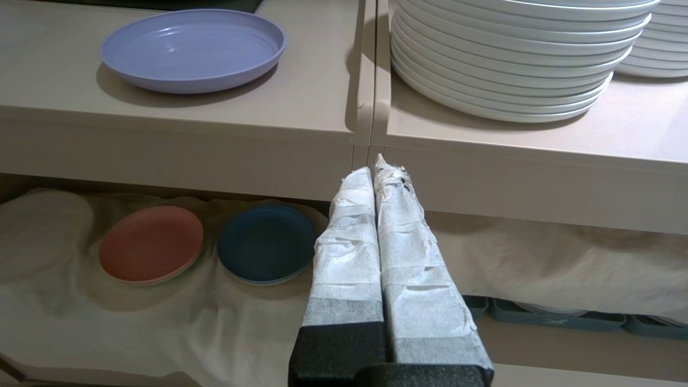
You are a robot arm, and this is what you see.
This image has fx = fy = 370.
Give the depth of point (198, 267) relative to the camera.
70.0 centimeters
Out of point (322, 88) and point (267, 317), which is closer in?
point (322, 88)
Which is closer: point (174, 313), point (466, 211)?
point (466, 211)
